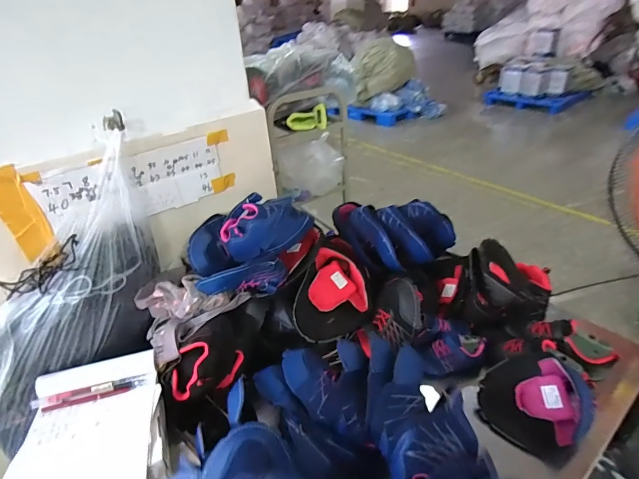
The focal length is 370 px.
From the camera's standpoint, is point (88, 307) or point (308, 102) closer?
point (88, 307)

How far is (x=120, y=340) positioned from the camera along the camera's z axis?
75.1 centimetres

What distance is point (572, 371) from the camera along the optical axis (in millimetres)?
657

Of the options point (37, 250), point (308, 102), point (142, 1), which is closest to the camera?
point (37, 250)

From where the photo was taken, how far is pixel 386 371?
56.2cm

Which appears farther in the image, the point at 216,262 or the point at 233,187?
the point at 233,187

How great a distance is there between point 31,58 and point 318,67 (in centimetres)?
74.3

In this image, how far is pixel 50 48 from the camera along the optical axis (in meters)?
0.708

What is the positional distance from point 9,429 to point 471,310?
3.101ft

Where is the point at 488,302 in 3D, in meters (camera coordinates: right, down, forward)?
(0.369, 0.137, 0.813)

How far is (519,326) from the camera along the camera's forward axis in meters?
0.822

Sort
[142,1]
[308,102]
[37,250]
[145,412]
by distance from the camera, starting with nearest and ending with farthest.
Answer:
[145,412], [37,250], [142,1], [308,102]

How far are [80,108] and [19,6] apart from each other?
0.183 meters

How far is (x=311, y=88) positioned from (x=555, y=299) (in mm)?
1791

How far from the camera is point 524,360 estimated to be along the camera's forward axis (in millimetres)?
685

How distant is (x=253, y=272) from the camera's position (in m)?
0.707

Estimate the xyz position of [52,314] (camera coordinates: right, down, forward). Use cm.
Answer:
(-46.7, 13.0, 65.2)

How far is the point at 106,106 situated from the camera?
78.0cm

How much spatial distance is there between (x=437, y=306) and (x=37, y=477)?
775 millimetres

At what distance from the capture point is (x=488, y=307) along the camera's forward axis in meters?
0.812

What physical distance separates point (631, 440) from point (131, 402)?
1.587 meters

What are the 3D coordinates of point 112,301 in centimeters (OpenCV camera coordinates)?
(-39.0, 11.6, 70.2)
